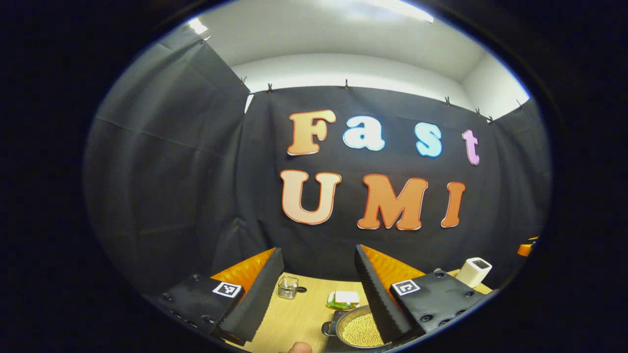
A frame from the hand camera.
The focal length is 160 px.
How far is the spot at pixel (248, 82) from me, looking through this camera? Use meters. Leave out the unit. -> 1.008
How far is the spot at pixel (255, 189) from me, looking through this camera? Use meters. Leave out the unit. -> 0.851
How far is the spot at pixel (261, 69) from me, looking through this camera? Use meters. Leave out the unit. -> 1.020
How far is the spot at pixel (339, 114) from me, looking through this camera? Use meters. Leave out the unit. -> 0.793
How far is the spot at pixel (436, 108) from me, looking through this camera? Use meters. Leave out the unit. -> 0.661
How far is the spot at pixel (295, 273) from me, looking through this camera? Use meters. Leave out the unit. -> 0.774
